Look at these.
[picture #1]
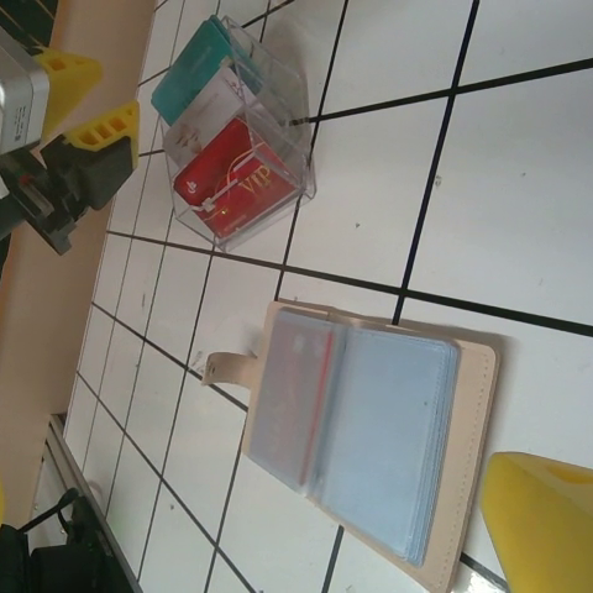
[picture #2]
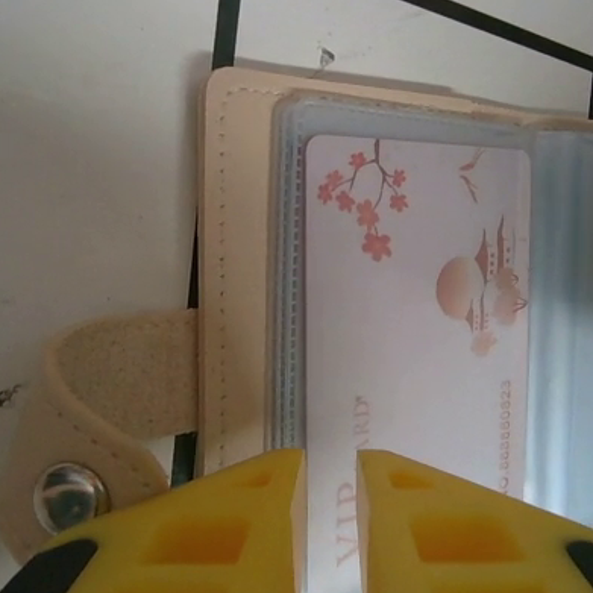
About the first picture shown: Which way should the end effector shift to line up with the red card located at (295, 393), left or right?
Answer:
Right
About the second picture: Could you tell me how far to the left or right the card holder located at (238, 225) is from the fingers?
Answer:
1.6 centimeters left
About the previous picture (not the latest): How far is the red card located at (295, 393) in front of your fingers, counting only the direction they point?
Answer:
16.1 centimeters
